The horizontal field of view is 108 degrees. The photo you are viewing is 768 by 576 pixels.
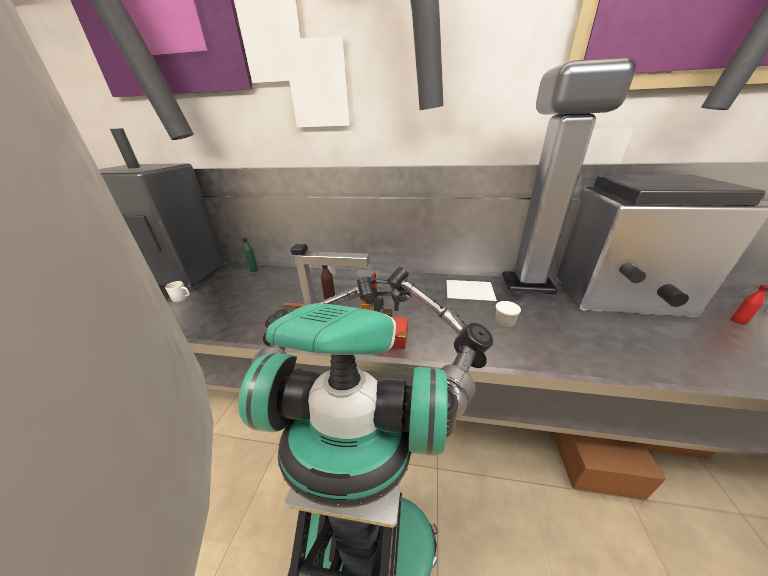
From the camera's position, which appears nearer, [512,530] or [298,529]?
[298,529]

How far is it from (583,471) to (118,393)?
6.422ft

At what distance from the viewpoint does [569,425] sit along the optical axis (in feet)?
4.649

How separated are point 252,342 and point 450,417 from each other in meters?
1.058

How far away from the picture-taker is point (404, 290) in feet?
3.396

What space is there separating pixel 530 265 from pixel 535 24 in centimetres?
125.7

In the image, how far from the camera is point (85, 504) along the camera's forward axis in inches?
3.22

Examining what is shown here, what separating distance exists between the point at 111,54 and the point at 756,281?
4.142 m

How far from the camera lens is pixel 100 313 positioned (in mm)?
103

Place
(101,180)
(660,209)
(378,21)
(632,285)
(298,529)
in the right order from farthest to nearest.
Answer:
1. (378,21)
2. (632,285)
3. (660,209)
4. (298,529)
5. (101,180)

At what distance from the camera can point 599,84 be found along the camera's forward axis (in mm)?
1084

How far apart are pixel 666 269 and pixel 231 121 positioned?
267.8cm

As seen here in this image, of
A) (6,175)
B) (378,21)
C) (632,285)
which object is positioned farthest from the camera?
(378,21)

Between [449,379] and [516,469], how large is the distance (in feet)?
4.487

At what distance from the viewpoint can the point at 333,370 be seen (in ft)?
2.097

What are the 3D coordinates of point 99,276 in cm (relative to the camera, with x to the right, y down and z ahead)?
(-11.0, -0.4, 10.9)

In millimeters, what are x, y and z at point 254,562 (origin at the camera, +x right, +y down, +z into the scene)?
(-605, 1283, 1310)

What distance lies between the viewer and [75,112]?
6.883 ft

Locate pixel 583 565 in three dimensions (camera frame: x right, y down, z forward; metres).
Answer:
(0.901, 1.253, 1.266)

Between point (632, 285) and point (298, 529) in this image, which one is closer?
point (298, 529)

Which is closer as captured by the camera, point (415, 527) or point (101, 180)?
point (101, 180)

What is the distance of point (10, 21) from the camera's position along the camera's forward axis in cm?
10.7

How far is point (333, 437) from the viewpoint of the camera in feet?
2.129
